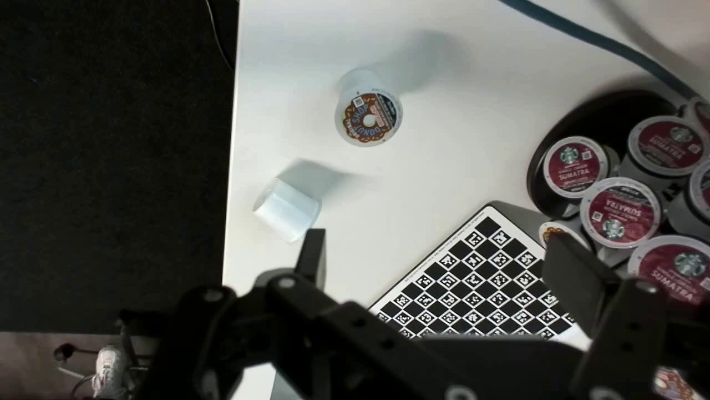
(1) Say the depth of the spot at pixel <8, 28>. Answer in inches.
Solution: Roughly 42.0 inches from the viewpoint.
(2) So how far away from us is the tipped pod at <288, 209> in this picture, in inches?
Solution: Roughly 13.9 inches from the viewpoint.
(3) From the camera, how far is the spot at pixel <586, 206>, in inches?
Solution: It's 11.2 inches away.
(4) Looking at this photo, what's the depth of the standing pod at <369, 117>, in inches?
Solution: Looks like 11.3 inches.
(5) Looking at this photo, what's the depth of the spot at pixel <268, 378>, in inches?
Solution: It's 23.3 inches away.
